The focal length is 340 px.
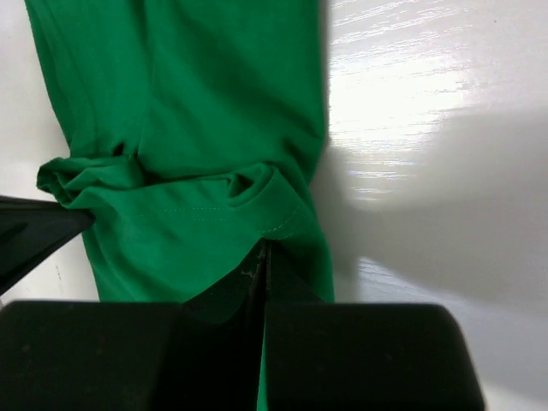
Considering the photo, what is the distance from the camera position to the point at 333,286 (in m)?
0.149

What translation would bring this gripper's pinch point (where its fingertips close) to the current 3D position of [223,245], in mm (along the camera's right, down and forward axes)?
(-23, 2, 16)

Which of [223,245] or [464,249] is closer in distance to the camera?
[464,249]

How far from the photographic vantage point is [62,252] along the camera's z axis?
1.102ft

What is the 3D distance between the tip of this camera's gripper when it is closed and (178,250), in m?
0.061

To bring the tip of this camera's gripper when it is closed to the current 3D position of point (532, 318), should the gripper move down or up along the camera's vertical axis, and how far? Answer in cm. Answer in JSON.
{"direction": "down", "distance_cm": 2.0}

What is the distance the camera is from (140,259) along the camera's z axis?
0.204m

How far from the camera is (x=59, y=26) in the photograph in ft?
0.658

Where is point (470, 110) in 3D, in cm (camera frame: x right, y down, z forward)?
(5.8, -2.8, 10.3)

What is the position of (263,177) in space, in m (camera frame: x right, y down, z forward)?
(-0.007, -0.010, 0.129)

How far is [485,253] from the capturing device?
4.47 inches

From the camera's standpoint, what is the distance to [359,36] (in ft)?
0.375

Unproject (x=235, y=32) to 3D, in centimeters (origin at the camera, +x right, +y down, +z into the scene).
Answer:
(-1.8, -6.8, 13.3)

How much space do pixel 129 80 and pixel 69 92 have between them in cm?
7.1

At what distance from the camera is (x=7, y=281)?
0.679 ft

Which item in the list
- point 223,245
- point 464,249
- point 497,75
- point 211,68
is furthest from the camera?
point 223,245

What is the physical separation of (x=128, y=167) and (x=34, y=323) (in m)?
0.157

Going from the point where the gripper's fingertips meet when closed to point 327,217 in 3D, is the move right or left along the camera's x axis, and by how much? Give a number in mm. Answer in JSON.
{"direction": "right", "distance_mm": 26}

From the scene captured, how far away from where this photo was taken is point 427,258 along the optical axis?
0.125 m

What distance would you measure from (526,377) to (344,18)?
0.465 feet

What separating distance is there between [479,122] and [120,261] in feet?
0.706

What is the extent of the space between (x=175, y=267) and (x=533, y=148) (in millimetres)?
171

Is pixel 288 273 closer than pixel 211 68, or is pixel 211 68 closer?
pixel 288 273

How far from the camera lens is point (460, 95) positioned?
0.103 meters

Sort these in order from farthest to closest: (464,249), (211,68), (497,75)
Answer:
(211,68), (464,249), (497,75)

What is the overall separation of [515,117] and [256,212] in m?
0.091
